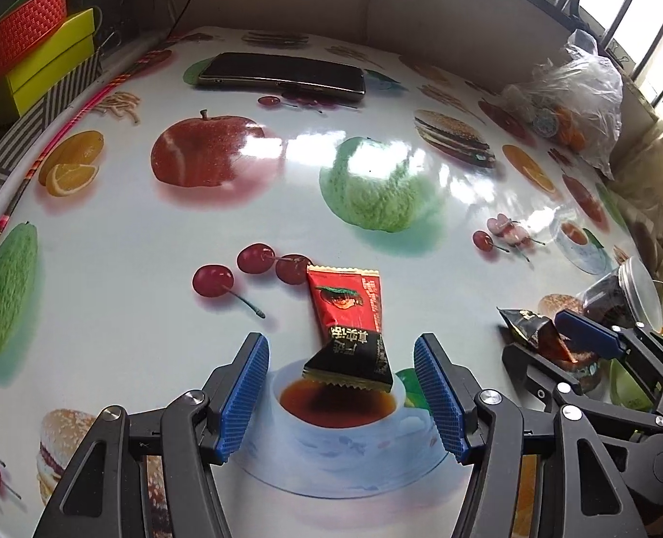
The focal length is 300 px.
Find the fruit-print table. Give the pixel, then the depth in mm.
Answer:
(124, 248), 134 mm

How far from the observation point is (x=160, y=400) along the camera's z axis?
0.10 m

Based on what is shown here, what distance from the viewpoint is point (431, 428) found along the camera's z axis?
12.3 centimetres

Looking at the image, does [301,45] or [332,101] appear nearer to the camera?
[332,101]

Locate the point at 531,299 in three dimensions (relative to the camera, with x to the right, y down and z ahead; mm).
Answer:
(141, 22, 175)

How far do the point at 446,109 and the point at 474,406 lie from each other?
0.32 metres

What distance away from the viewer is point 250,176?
17.5 centimetres

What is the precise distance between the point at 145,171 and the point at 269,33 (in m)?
0.32

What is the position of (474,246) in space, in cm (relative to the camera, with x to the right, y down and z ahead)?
(9.8, -1.5, 18.6)

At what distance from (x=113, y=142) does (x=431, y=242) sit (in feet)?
0.80

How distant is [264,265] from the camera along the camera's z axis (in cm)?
14.8

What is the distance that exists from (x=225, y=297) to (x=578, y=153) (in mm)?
556

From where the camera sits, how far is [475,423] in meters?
0.07

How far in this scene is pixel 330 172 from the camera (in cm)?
19.0

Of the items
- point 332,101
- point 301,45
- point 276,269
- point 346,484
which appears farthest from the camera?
point 301,45

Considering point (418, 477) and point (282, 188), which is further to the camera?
point (282, 188)

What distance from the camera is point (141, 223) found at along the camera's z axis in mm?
143

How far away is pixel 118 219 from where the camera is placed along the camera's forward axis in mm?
140
